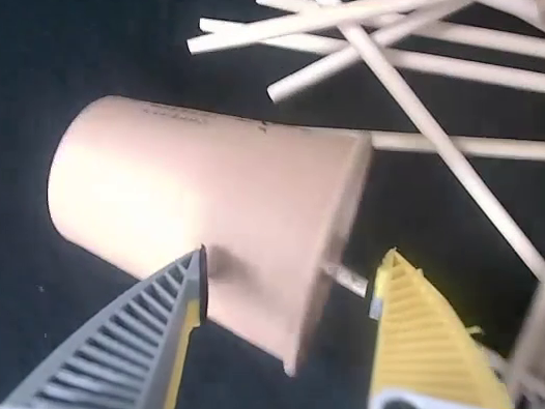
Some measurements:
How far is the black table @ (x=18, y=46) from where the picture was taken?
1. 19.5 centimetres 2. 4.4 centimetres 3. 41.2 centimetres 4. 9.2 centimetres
1

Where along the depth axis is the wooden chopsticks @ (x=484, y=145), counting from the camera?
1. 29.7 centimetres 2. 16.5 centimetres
2

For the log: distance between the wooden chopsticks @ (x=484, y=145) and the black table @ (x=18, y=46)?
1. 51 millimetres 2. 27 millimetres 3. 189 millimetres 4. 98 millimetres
3

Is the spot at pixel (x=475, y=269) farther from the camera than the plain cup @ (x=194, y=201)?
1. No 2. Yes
2

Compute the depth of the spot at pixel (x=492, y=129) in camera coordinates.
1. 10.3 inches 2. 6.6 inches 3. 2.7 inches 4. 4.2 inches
2

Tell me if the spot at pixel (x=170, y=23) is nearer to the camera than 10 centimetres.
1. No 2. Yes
1

